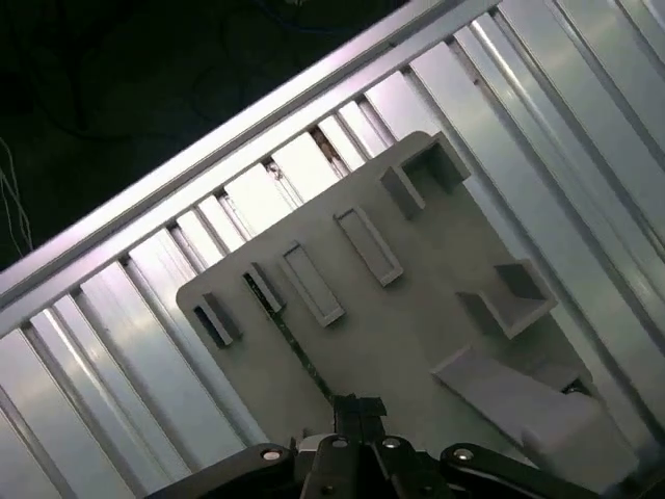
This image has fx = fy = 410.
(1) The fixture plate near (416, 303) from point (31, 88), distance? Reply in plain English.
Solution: The vector from the fixture plate near (416, 303) to point (31, 88) has a length of 1253 millimeters.
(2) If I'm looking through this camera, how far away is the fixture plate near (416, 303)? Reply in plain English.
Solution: The fixture plate near (416, 303) lies at roughly 279 millimeters from the camera.
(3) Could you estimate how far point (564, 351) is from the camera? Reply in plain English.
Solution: Looking through the camera, point (564, 351) is about 283 millimeters away.
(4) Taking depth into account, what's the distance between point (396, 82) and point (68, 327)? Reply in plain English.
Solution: The real-world distance between point (396, 82) and point (68, 327) is approximately 286 millimeters.
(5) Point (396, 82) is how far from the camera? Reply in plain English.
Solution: From where the picture was taken, point (396, 82) is about 293 millimeters away.
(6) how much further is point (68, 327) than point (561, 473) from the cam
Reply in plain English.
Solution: From the camera, point (68, 327) is more distant than point (561, 473) by 138 millimeters.
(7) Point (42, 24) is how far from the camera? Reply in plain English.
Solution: Measured from the camera, point (42, 24) is 1077 millimeters away.
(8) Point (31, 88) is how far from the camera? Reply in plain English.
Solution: From the lens, point (31, 88) is about 1073 millimeters away.
